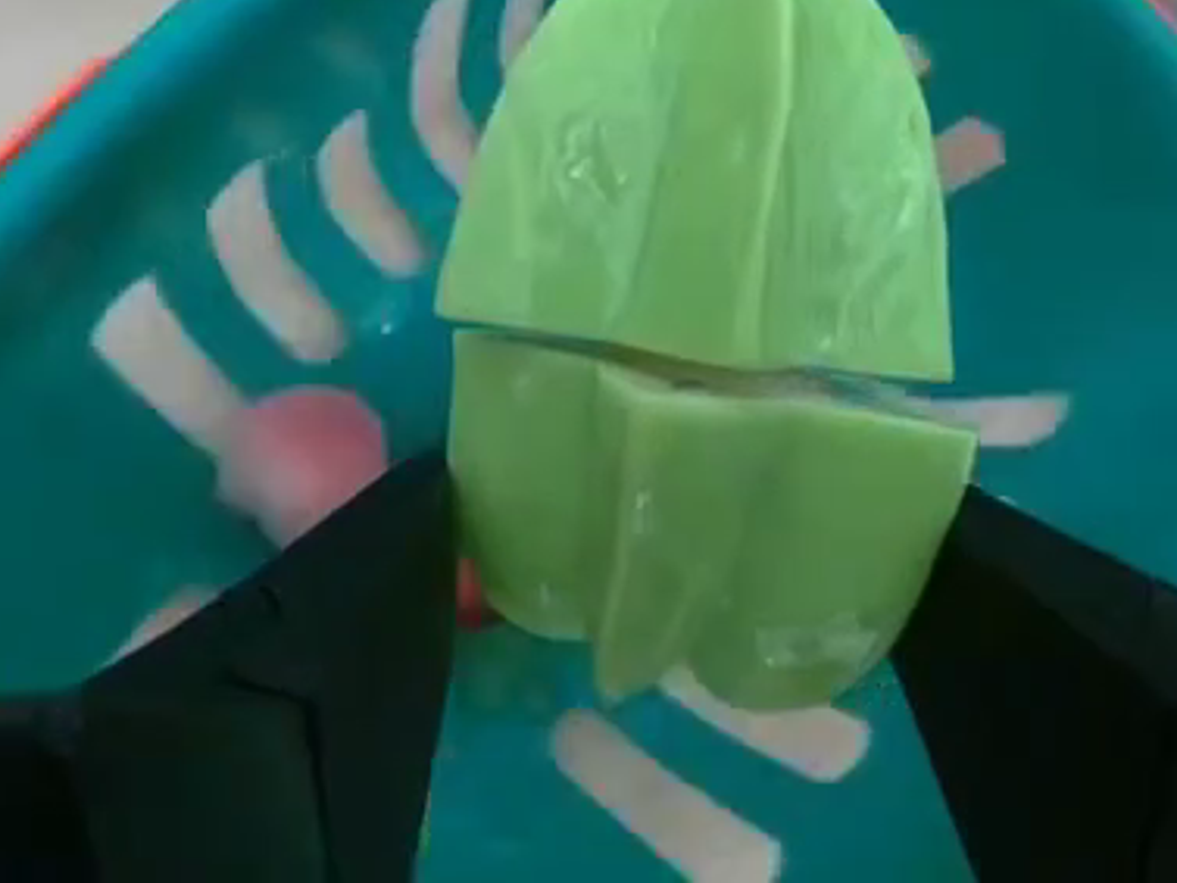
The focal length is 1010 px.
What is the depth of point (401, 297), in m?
0.222
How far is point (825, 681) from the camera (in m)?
0.091
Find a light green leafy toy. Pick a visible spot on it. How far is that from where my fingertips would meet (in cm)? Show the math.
Where the fingertips would meet: at (682, 507), depth ≈ 11.0 cm
Light green leafy toy: at (694, 260), depth ≈ 8.7 cm
Forward = object depth − fingertip depth = 8.7 − 11.0 = -2.3 cm
Right of the fingertips ≈ -0.1 cm
Down from the fingertips ≈ -2.5 cm
Straight-line distance = √(forward² + right² + down²) = √((-2.3)² + (-0.1)² + (-2.5)²) = 3.4 cm
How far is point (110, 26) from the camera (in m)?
0.215
